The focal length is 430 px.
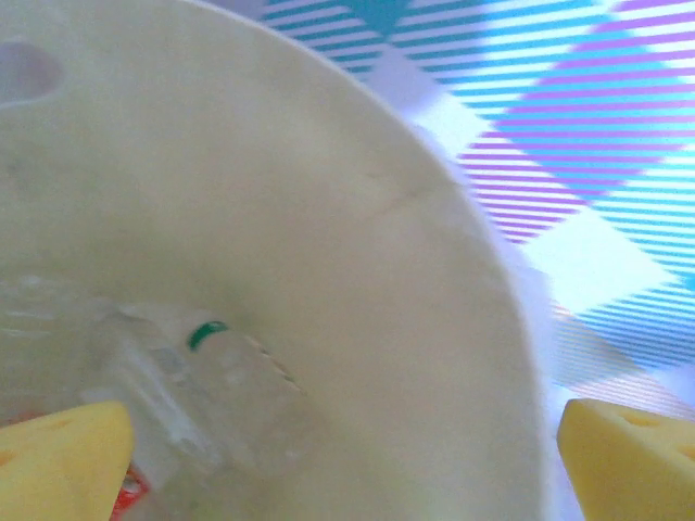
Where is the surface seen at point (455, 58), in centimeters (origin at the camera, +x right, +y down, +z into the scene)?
(7.1, -12.7, 26.3)

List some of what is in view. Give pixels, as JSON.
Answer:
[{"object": "green ring", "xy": [200, 333]}]

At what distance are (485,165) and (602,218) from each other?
88 mm

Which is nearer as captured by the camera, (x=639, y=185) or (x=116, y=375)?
(x=639, y=185)

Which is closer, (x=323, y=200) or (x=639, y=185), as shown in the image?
(x=323, y=200)

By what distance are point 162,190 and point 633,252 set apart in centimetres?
31.8

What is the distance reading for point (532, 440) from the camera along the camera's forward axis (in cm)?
14.4

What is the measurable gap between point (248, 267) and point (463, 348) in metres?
0.167

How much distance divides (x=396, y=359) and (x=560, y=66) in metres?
0.189

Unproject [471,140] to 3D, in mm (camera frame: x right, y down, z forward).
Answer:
(92, -85, 299)

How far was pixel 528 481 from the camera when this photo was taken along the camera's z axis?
0.456 ft

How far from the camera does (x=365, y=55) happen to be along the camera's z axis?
0.289 m

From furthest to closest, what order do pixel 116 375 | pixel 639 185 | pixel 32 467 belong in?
pixel 116 375
pixel 639 185
pixel 32 467

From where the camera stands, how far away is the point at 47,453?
2.66 inches

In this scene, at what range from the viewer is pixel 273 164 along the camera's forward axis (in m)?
0.220

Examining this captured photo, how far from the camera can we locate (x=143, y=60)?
0.565 feet

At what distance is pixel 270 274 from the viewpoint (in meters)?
0.284

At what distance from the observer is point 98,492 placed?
81 mm
